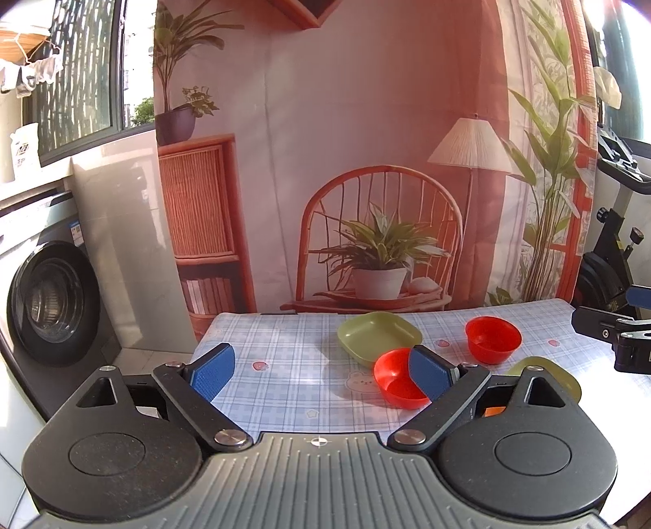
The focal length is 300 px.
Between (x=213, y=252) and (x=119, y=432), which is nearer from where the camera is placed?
(x=119, y=432)

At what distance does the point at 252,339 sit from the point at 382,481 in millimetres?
590

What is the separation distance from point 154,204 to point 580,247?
1531 millimetres

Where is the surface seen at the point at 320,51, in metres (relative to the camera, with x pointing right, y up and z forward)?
(0.002, 0.485, 0.530)

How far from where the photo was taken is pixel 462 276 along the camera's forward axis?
780 millimetres

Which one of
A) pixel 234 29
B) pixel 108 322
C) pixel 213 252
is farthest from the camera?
pixel 108 322

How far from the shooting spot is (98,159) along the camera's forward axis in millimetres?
948

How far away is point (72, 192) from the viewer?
0.978 meters

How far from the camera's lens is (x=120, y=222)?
106.3 centimetres

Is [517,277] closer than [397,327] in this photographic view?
No

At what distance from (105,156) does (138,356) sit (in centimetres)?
96.4

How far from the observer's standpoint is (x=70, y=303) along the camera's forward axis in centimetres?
98.8

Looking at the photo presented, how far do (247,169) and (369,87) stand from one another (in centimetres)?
32.8

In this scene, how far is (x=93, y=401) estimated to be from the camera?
0.231 ft

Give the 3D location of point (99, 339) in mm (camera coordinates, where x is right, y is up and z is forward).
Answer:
(-1026, -301, 1127)

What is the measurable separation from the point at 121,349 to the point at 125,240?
0.622 metres

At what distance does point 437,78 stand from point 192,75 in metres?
0.559

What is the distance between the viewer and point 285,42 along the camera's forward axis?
0.520m

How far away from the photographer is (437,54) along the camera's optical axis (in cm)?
51.9

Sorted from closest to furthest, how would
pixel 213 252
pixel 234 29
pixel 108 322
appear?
1. pixel 234 29
2. pixel 213 252
3. pixel 108 322

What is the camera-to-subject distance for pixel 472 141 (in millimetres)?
607

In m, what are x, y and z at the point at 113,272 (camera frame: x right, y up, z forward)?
(-0.935, 0.014, 1.157)
